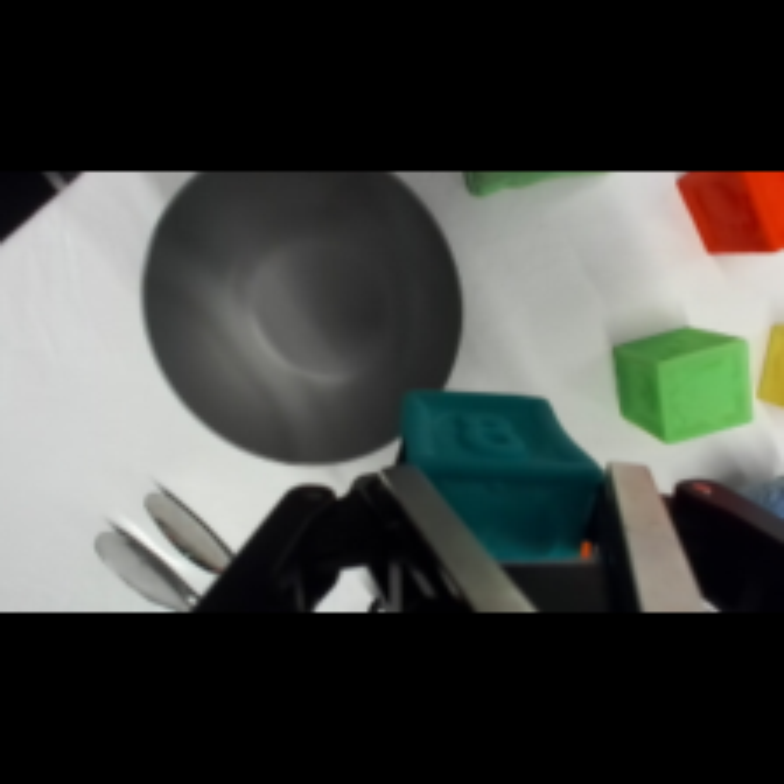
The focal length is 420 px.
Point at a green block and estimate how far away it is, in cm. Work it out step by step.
Location: (680, 386)
Edge pixels: (679, 330), (689, 438)
Size in pixels = √((689 - 679)² + (438 - 330)²) = 108 px
Physical size ≈ 7.4 cm
Depth = focal length · physical size / size in pixels = 420 · 7.4 / 108 = 28.8 cm
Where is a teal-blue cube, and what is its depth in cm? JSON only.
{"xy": [509, 467], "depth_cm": 11.5}
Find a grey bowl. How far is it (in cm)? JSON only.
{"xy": [295, 313], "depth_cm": 29.0}
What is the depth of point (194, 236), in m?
0.239
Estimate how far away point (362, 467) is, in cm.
32.7
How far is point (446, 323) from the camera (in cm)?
24.9
